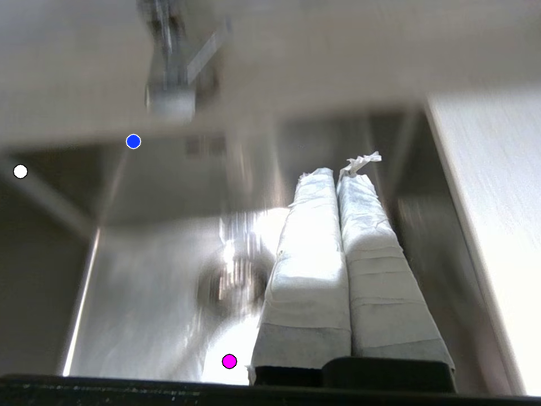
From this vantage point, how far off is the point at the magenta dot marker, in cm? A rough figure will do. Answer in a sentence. The point at the magenta dot marker sits 48 cm from the camera.
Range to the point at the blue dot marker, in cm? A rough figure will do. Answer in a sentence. In camera coordinates, the point at the blue dot marker has a depth of 44 cm.
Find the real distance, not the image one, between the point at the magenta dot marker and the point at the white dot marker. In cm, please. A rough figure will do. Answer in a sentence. In the real scene, the point at the magenta dot marker and the point at the white dot marker are separated by 35 cm, point to point.
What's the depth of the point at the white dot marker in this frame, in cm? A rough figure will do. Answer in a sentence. From the look of it, the point at the white dot marker is 47 cm from the camera.
